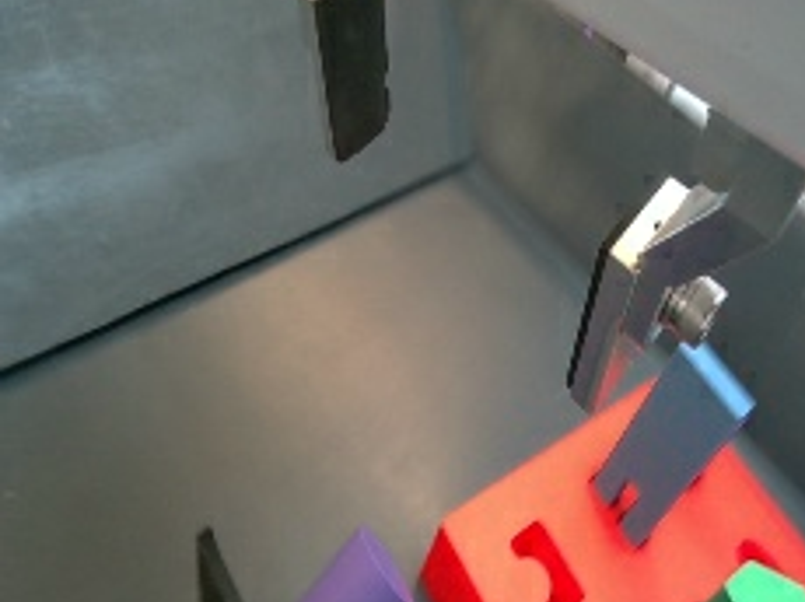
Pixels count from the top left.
If this photo were rotated 90 degrees counterclockwise, would the blue block seen at <694, 407> end up nearer the top or bottom? top
Which side of the image centre has room free of the red board seen at <537, 586>, right or left? left
